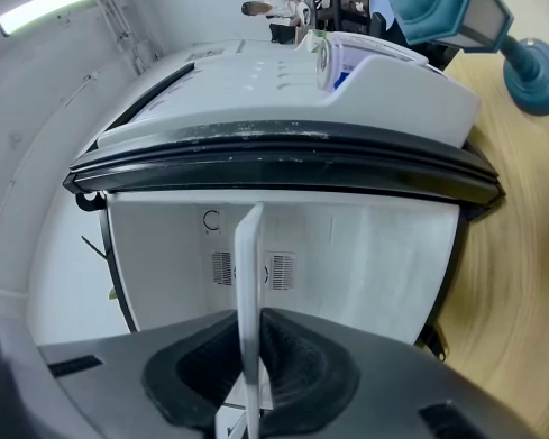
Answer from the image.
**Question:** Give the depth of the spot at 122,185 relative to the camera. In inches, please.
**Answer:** Maybe 4.7 in.

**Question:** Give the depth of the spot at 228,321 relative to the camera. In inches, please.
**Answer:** Maybe 3.2 in.

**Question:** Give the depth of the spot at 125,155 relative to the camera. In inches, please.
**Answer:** Maybe 4.0 in.

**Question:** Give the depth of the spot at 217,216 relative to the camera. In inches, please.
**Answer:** Maybe 14.4 in.

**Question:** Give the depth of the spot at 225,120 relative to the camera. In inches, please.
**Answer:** Maybe 4.0 in.

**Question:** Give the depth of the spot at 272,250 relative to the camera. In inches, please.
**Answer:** Maybe 14.8 in.

